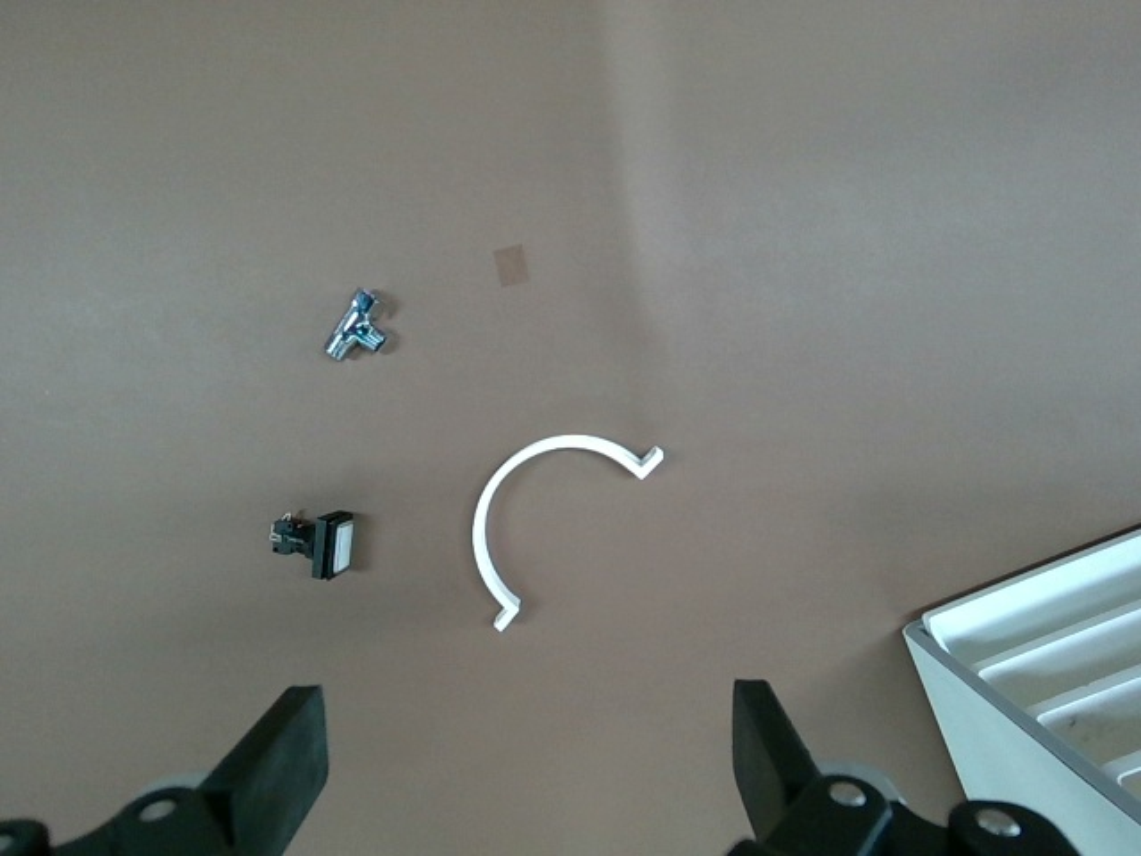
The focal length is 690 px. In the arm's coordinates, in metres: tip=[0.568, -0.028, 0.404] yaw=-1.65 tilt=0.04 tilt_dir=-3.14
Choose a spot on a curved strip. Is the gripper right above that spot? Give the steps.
Curved strip: at (573, 441)
Going straight down, the gripper lands at: (562, 447)
Offset right in the picture ≈ 0.009 m
Offset up in the picture ≈ 0.005 m
Picture right, in the arm's axes = (cos(yaw), sin(yaw)) = (cos(-1.65), sin(-1.65)) = (-0.079, -0.997)
Picture up, in the arm's axes = (-sin(yaw), cos(yaw)) = (0.997, -0.079)
Move = offset right × picture right + offset up × picture up = 0.009 × (-0.079, -0.997) + 0.005 × (0.997, -0.079) = (0.004, -0.009) m
Goal = tip + move = (0.568, -0.028) + (0.004, -0.009) = (0.572, -0.037) m
Length of the move = √(0.004² + (-0.009)²) = 0.010 m
Lined up (within 0.02 m)? 0.010 < 0.02, so yes
